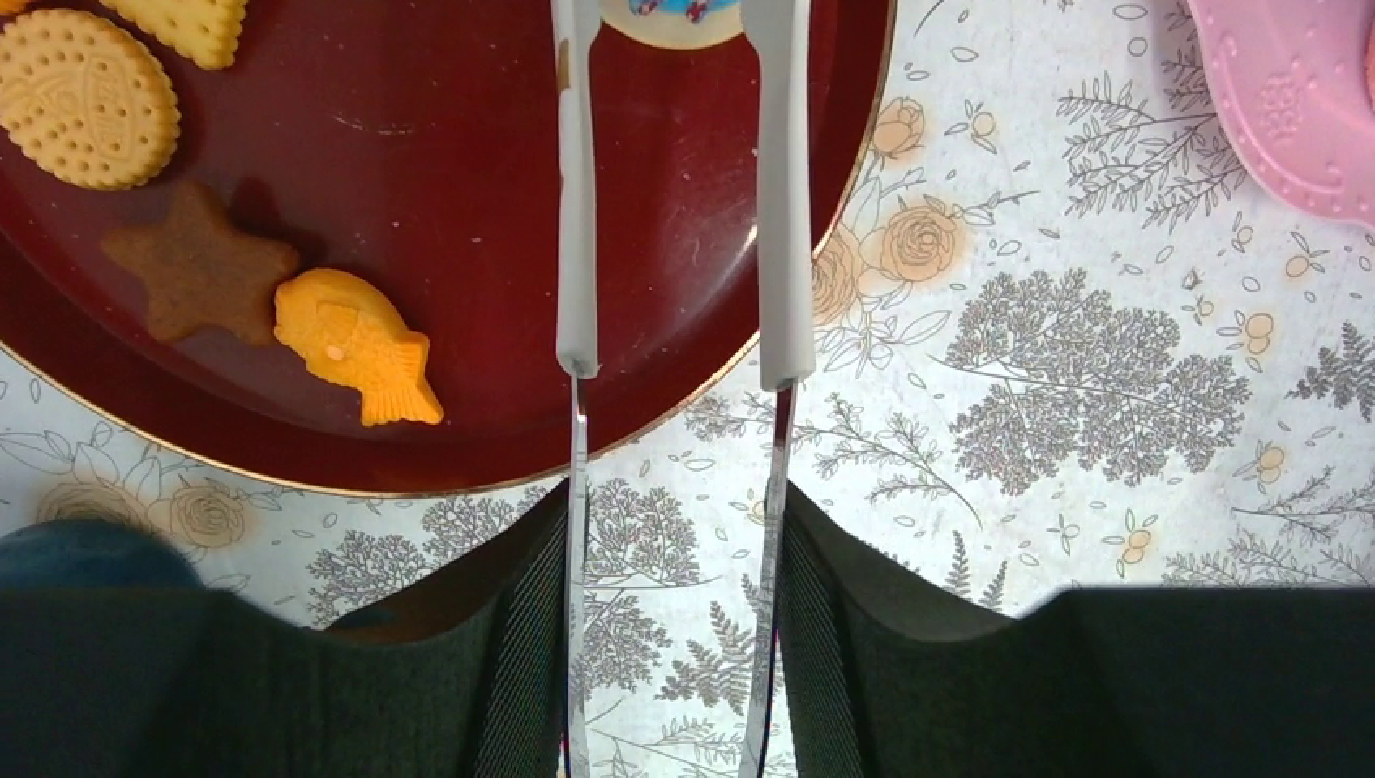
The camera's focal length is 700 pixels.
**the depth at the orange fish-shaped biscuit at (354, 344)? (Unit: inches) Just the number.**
8.7

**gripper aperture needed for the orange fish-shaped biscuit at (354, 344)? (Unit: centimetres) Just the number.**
3.3

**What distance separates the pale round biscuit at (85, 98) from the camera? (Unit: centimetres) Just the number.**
19.8

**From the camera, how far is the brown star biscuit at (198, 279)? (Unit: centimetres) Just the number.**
21.0

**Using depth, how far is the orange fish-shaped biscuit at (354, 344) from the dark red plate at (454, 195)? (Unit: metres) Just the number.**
0.058

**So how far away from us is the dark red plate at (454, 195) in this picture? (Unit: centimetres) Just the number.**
22.6

